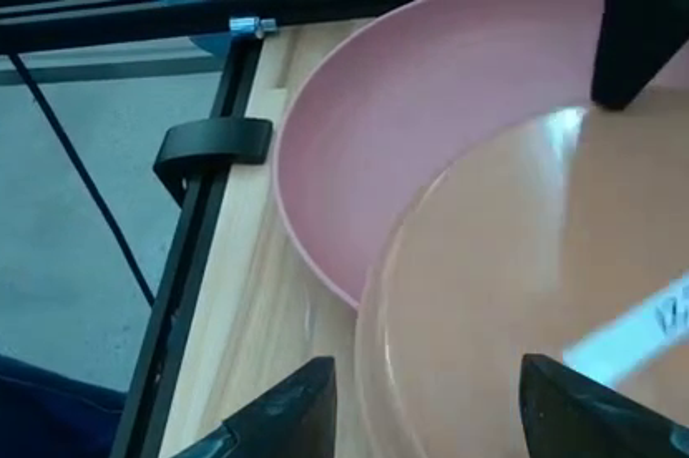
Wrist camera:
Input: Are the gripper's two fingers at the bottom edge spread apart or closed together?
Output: The two fingers are spread apart.
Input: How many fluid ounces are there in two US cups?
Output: 16 fluid ounces
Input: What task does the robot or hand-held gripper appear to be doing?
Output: It seems to be handling or moving round plates or bowls on a wooden table.
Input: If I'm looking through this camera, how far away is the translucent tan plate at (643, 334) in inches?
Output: 5.4
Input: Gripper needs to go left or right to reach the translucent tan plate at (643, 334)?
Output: right
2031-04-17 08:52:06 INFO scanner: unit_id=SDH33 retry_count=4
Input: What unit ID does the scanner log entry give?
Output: The unit ID in the log entry is SDH33.
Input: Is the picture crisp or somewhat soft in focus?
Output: Somewhat soft and blurry
